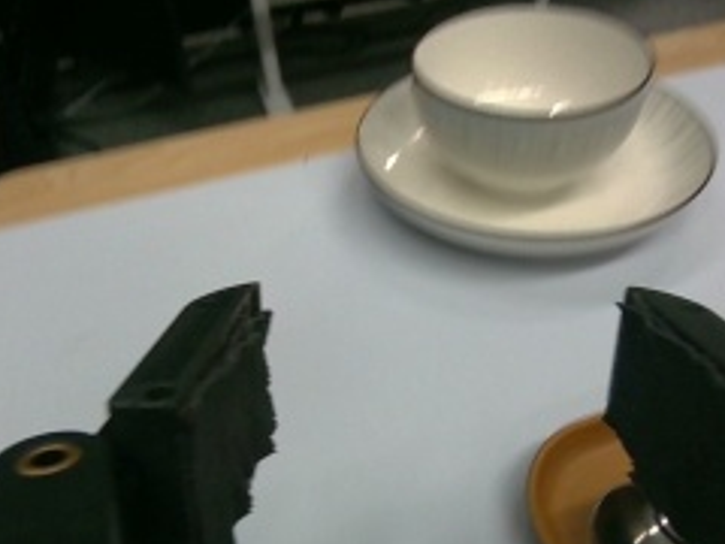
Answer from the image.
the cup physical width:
9.9 centimeters.
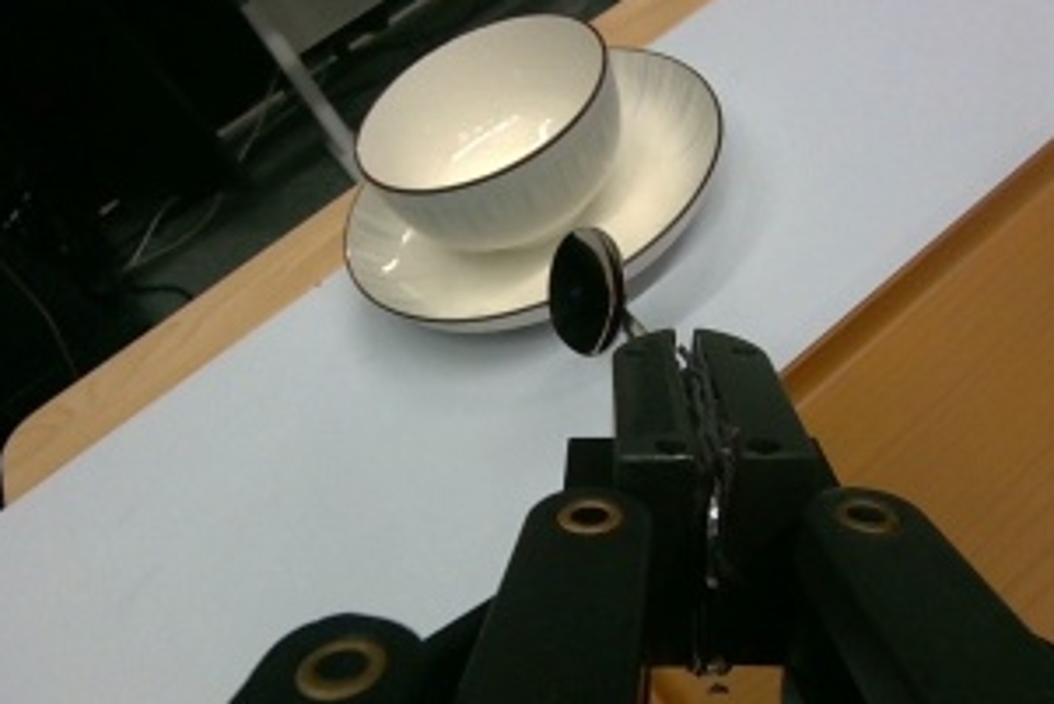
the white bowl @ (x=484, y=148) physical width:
10.8 centimeters.
